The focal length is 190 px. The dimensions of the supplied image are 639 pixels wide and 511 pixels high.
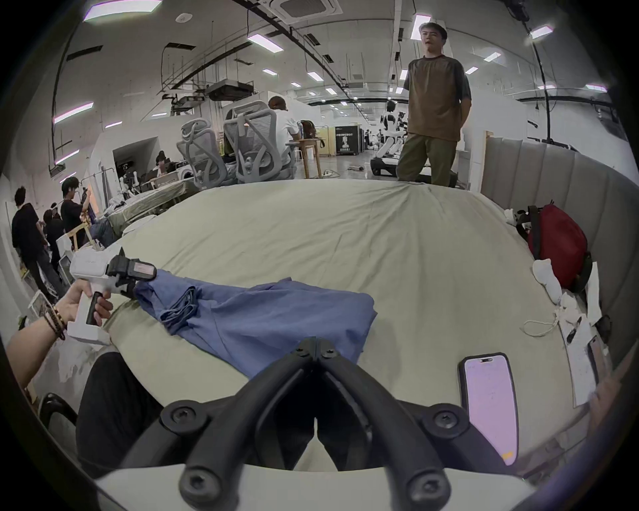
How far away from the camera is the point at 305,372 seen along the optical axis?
7.5 cm

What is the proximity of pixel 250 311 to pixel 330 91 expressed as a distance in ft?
27.09

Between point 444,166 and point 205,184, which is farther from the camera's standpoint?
point 205,184

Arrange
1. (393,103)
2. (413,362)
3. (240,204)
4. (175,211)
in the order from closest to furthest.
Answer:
(413,362), (240,204), (175,211), (393,103)

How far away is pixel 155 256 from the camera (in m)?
0.45

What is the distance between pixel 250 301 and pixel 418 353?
0.728 feet

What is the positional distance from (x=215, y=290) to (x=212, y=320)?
0.217 feet

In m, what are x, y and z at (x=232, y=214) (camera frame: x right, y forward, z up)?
(-0.339, 0.676, 0.162)

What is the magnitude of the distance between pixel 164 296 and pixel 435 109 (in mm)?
1505

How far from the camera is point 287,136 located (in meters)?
1.53

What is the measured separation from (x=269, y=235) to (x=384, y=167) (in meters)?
3.53

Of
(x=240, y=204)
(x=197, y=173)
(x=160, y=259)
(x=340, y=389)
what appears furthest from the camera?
(x=197, y=173)

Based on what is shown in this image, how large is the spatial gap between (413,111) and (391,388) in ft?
4.85

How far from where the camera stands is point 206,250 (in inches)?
17.73

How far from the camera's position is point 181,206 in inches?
38.29

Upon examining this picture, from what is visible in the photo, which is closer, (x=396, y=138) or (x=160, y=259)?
(x=160, y=259)

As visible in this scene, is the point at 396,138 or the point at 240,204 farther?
the point at 396,138

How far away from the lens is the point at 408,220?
20.21 inches

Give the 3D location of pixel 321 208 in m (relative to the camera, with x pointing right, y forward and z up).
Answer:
(0.008, 0.631, 0.162)

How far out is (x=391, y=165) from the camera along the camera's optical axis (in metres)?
3.19

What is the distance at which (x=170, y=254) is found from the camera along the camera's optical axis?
1.491ft

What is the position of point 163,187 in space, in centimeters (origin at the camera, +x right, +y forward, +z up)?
(-183.3, 164.0, 79.9)

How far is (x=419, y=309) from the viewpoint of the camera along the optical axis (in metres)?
0.25
